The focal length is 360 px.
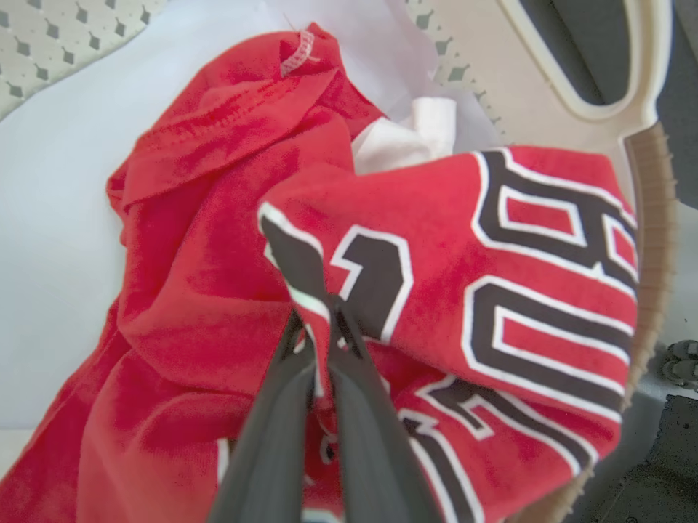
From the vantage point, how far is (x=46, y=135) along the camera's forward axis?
14.4cm

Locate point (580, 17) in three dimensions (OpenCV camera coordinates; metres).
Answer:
(0.162, -0.172, 0.264)

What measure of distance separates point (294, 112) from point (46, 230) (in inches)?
4.76

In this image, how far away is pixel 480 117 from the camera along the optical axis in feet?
0.514

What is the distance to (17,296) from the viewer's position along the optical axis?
13.5cm

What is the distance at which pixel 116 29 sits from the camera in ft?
0.504

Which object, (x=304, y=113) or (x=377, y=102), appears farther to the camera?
(x=377, y=102)

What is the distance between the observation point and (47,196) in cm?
14.3

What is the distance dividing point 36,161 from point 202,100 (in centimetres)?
7.9

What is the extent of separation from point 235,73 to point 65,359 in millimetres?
149

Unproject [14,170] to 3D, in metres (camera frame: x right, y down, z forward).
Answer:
(-0.145, -0.040, 0.138)

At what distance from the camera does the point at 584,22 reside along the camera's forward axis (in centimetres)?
26.5

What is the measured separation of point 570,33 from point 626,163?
0.212 metres

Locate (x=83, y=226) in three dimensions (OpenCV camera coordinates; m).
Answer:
(-0.120, -0.016, 0.149)

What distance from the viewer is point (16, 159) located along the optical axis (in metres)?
0.138

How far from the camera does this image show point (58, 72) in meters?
0.147

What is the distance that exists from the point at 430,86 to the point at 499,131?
3.5 centimetres

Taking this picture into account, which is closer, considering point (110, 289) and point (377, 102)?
point (110, 289)

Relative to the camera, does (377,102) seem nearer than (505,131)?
No

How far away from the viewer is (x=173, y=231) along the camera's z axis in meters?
0.139

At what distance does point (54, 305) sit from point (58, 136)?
77 mm
